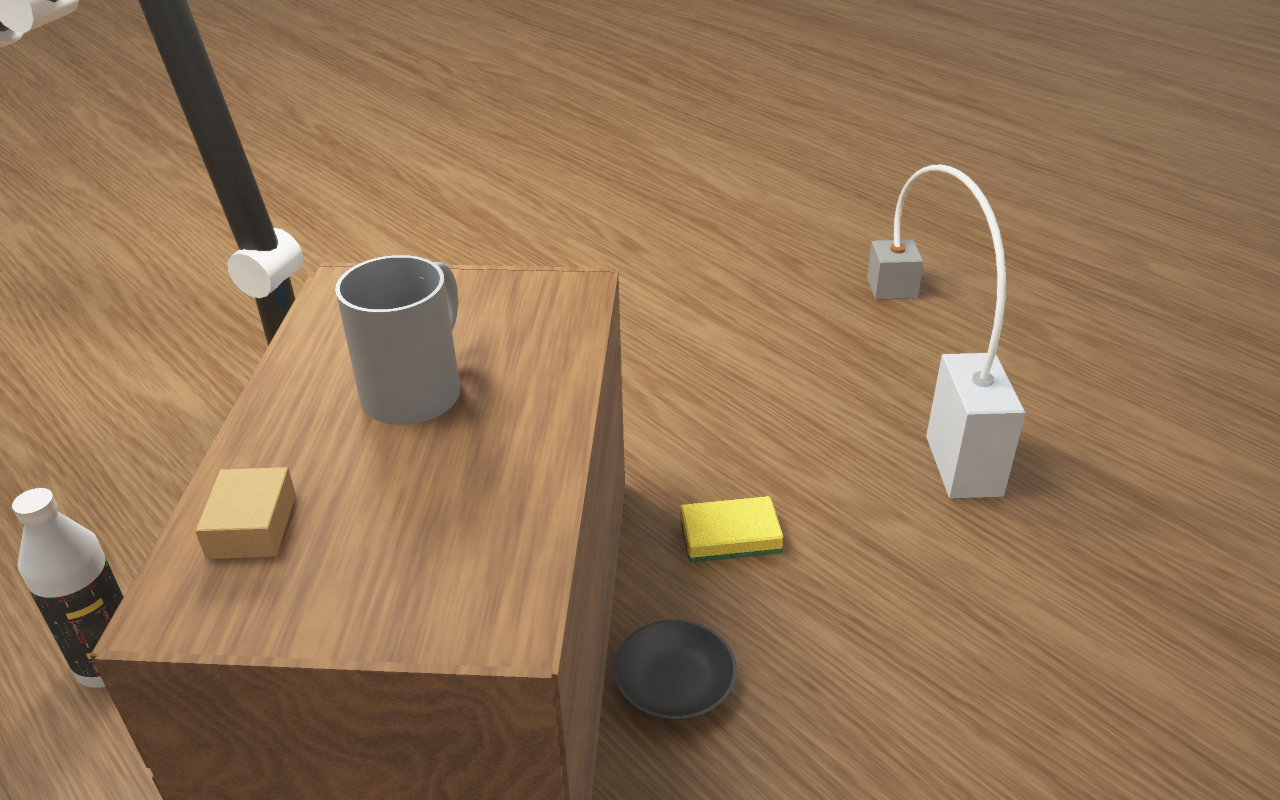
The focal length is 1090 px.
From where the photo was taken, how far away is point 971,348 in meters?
1.377

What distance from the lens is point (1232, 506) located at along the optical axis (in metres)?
1.144

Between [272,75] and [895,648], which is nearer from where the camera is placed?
[895,648]

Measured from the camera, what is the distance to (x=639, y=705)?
0.930m

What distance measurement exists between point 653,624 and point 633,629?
0.108 feet

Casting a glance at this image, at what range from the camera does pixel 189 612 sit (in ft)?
2.274

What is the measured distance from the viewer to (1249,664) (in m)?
0.983

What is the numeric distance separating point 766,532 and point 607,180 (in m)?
0.849

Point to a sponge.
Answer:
(731, 529)

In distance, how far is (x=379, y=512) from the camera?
0.763 m

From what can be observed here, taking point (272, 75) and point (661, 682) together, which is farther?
point (272, 75)

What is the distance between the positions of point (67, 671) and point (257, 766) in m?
0.382

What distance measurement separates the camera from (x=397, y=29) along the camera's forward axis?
2.339 metres

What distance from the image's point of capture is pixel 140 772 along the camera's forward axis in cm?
91.2

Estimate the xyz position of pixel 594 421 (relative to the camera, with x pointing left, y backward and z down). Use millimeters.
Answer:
(35, -840, 17)

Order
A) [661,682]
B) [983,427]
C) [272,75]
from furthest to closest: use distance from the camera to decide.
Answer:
[272,75]
[983,427]
[661,682]

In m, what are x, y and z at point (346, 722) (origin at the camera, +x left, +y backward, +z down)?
(0.186, -0.688, 0.204)

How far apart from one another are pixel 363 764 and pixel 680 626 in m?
0.362

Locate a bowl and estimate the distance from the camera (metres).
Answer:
[675, 669], 0.983 metres
